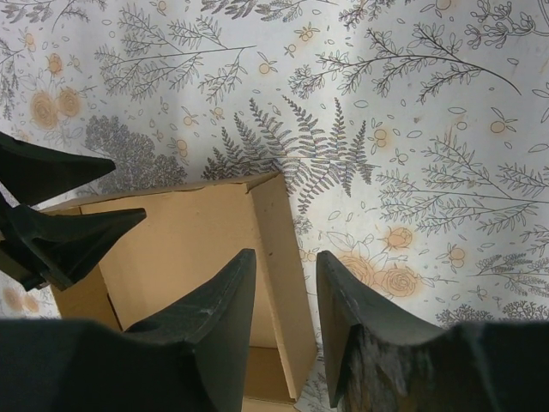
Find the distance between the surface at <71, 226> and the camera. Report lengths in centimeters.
25.1 centimeters.
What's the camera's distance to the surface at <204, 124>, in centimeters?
33.6 centimeters.
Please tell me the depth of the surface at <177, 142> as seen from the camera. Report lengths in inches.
13.9 inches.
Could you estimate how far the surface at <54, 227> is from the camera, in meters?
0.234 meters.
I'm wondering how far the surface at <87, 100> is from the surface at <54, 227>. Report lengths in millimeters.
197 millimeters.
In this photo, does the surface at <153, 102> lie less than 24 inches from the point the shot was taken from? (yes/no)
Yes.
